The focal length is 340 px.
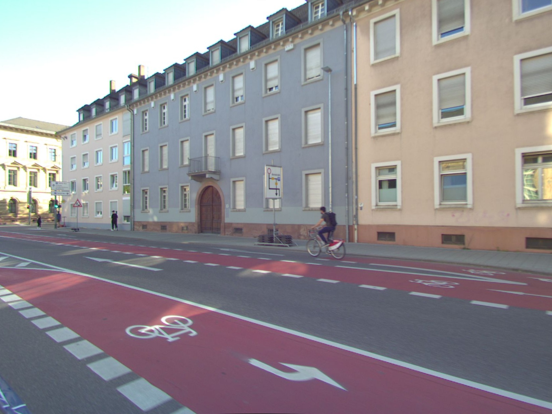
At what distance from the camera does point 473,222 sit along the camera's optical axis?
13.9 metres

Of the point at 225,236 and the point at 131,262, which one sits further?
the point at 225,236

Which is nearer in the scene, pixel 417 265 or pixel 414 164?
pixel 417 265

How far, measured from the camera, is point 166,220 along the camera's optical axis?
27.5 m

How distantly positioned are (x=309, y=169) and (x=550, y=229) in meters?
10.4

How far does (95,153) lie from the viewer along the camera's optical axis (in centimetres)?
3571

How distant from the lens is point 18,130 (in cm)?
5824

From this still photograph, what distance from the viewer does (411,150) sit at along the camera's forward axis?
15.4m

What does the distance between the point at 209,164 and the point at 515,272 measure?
19323 millimetres

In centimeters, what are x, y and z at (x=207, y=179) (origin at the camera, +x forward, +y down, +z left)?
(2426, -188, 487)

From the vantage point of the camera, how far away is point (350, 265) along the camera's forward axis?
10.2 metres

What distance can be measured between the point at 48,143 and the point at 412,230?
68668 mm

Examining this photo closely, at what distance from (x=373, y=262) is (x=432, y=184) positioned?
594 cm

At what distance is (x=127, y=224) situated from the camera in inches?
1243

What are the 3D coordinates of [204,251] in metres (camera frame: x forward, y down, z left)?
(14.01, 1.78, 2.94)

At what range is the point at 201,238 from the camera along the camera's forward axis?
72.5ft

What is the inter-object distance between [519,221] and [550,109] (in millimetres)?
3925

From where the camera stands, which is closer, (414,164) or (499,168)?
(499,168)

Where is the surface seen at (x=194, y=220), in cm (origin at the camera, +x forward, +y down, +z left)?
(2515, 98, 603)

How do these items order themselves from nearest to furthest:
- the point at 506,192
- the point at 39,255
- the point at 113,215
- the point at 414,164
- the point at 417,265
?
the point at 417,265 → the point at 39,255 → the point at 506,192 → the point at 414,164 → the point at 113,215

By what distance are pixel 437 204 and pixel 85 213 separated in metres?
35.6

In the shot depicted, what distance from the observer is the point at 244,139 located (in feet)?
72.1

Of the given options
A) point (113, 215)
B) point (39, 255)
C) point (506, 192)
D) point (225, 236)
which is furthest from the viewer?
point (113, 215)
